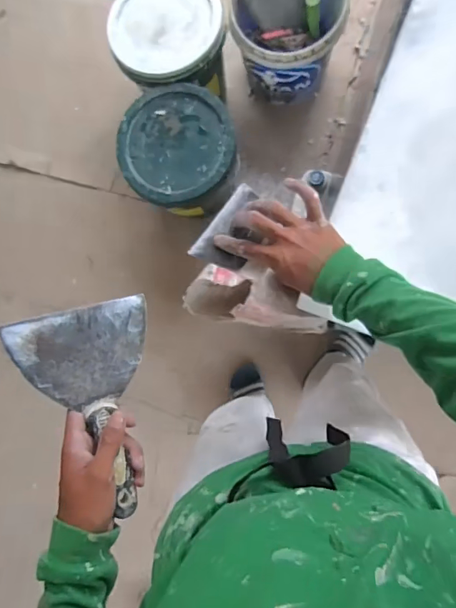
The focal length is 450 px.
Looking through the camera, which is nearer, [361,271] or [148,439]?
[361,271]

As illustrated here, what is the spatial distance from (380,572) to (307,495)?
0.376 ft

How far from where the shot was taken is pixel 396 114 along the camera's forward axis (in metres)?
0.59

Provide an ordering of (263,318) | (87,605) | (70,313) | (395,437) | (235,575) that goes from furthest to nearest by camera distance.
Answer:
1. (263,318)
2. (395,437)
3. (70,313)
4. (87,605)
5. (235,575)

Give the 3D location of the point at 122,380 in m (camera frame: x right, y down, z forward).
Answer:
(-0.109, 0.079, 0.463)

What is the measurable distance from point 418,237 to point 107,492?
478 mm

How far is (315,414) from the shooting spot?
0.73 meters

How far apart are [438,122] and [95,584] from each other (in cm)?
64.1

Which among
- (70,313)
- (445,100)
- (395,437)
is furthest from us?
(395,437)

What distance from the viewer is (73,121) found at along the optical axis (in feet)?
4.80

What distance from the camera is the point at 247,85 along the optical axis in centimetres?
139.8

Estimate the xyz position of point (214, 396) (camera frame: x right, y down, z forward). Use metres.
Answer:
(-0.044, 0.289, 1.427)

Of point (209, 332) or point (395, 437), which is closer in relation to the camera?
point (395, 437)

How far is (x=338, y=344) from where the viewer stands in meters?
1.36

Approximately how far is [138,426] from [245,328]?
46.1 centimetres

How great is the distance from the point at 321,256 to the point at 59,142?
1.27m

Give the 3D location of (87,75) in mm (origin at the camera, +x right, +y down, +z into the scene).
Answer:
(-473, -765, 1470)

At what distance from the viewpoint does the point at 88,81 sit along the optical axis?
1468mm

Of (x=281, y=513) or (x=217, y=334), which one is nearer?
(x=281, y=513)

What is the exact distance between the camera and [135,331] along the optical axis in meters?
0.48

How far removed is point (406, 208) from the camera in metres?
0.59

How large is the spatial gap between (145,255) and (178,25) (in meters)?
0.65

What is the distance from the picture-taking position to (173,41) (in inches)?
42.97
